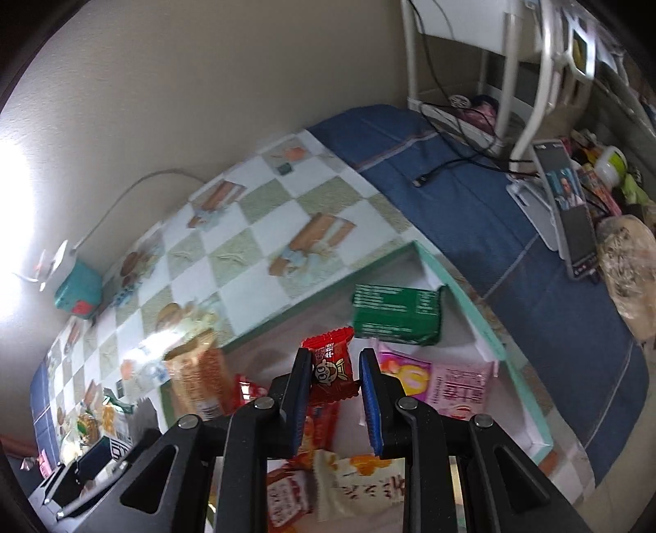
For the spot at pixel (272, 116) and the spot at pixel (503, 196), whose distance to the camera is larger? The spot at pixel (272, 116).
From where the camera stands, is the spot at pixel (171, 151) or the spot at pixel (387, 302) closer? The spot at pixel (387, 302).
Taking depth into account, what's the distance between the spot at pixel (272, 116) and the spot at pixel (387, 302)? (in cm) 35.4 centimetres.
The spot at pixel (315, 372) is how far from the camera? (in cm) 11.3 centimetres.
Is the spot at pixel (279, 113) more in the foreground than the spot at pixel (287, 405)? True or false? False.
What's the length of the vector from the spot at pixel (287, 405) to the spot at pixel (171, 151)? (in cm) 39.6 centimetres.
